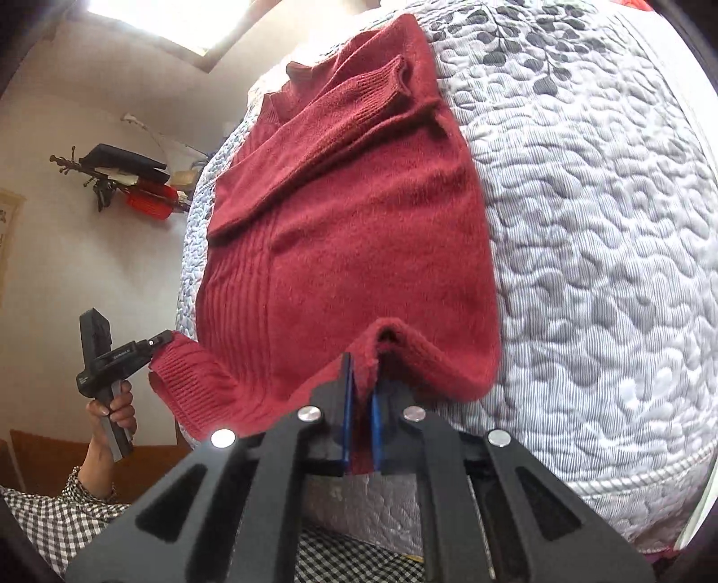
Is the surface at <291, 458> nearer than 5 centimetres to the camera or not? (yes/no)
Answer:
no
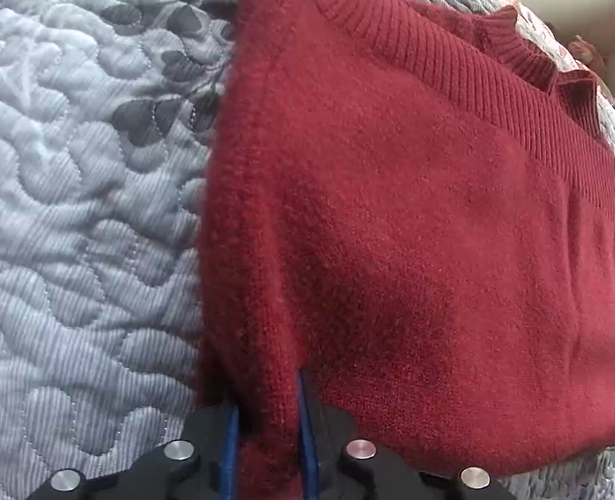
Is the surface at <261, 124> nearer than 30 centimetres to the camera or not? (yes/no)
Answer:
yes
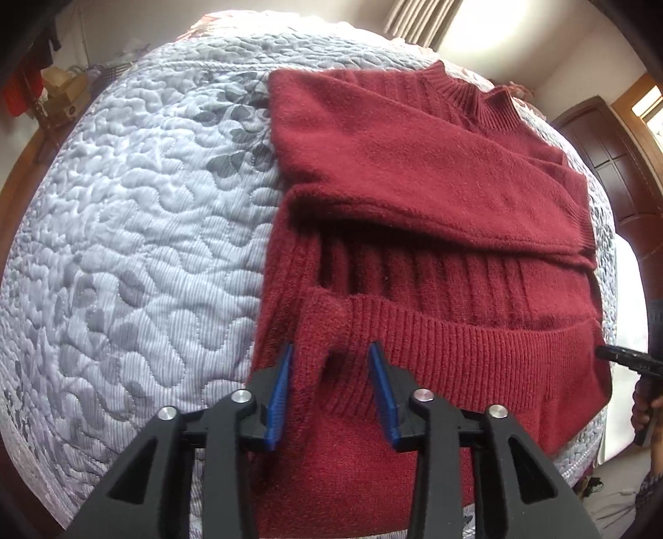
Is the surface at <170, 419> nearer than 9 centimetres to the camera or not? (yes/no)
Answer:
yes
